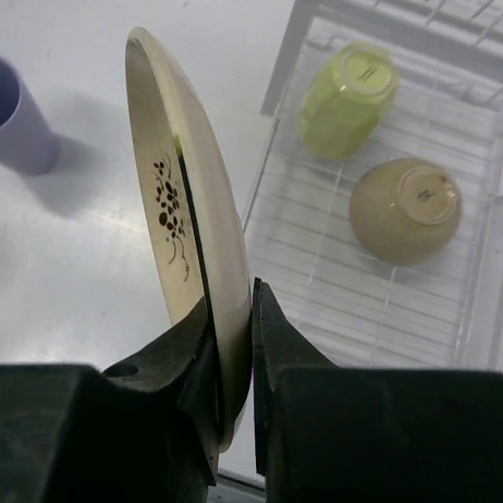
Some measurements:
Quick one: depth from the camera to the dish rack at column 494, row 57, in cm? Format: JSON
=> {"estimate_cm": 29.2}
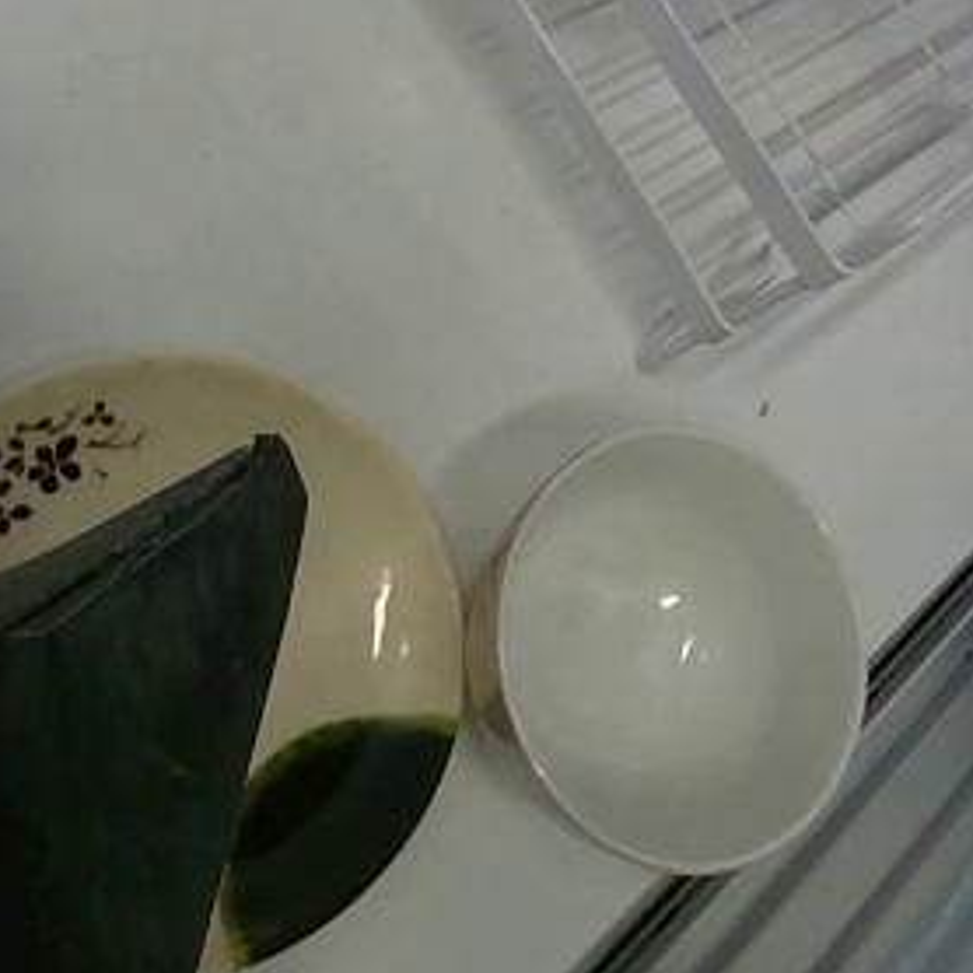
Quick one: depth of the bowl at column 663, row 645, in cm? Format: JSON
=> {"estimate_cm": 42.8}
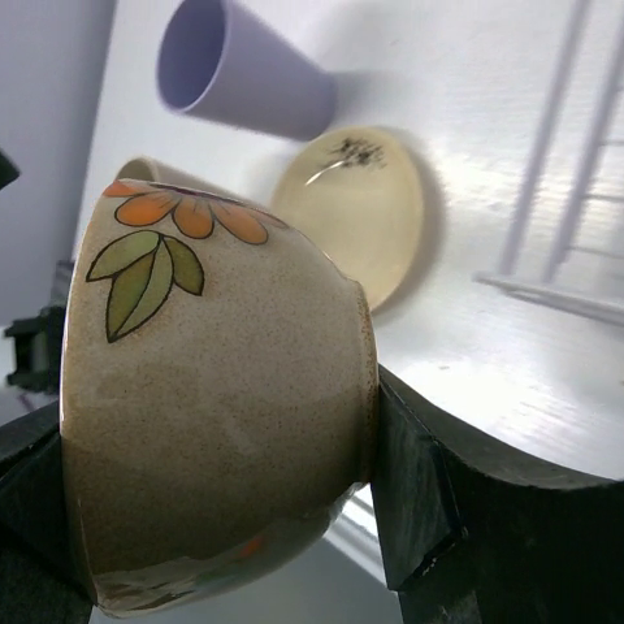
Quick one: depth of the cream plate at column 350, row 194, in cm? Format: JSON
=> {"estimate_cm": 40.6}
